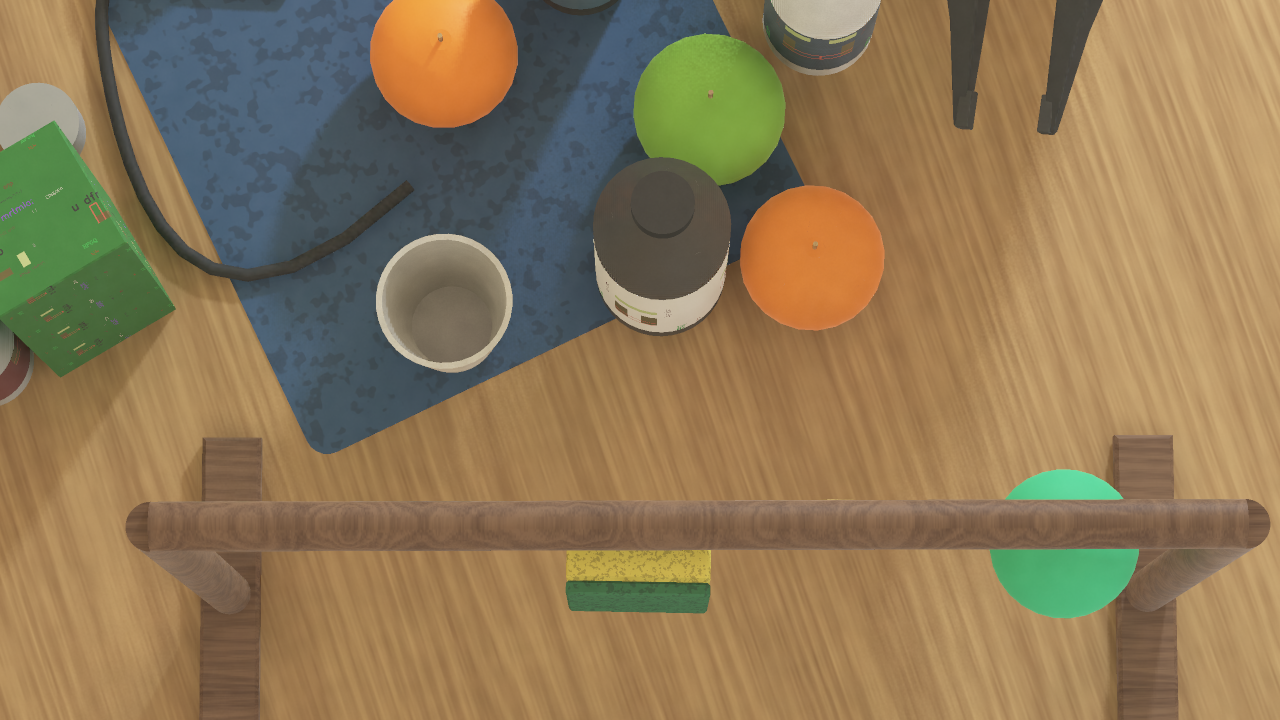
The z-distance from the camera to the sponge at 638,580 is 1.80 metres.
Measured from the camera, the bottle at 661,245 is 1.99 metres away.
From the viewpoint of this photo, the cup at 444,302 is 2.17 metres away.
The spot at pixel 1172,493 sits 2.15 metres from the camera.
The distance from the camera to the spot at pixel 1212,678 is 2.15 metres.
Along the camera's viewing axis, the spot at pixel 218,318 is 2.17 metres out.
